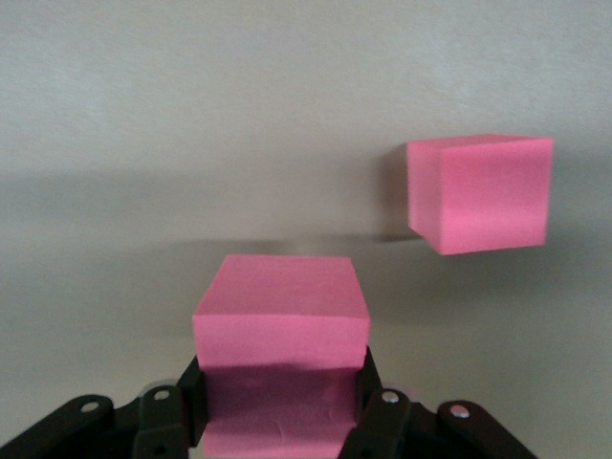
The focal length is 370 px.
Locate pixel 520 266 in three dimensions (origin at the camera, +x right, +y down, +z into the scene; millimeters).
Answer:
(157, 24, 273)

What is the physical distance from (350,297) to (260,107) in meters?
0.149

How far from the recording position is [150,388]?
0.116m

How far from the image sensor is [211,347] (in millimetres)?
128

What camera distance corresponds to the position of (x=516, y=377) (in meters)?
0.299

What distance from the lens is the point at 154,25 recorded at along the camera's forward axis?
8.70 inches

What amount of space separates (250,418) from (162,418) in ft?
0.141

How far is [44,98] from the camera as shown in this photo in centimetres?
22.9

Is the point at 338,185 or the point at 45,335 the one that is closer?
the point at 338,185

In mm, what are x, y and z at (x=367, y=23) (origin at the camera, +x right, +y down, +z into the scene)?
(36, -129, 226)

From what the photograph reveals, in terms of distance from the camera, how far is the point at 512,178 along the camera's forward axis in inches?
7.68

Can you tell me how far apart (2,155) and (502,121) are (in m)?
0.327

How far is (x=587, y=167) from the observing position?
255mm

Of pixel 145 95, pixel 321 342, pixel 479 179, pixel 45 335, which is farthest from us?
pixel 45 335

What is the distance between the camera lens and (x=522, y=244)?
0.676ft

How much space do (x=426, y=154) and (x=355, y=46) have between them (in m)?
0.082

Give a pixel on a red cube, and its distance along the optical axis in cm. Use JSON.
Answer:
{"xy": [282, 310], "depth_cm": 12.9}

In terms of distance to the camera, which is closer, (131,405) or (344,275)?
(131,405)
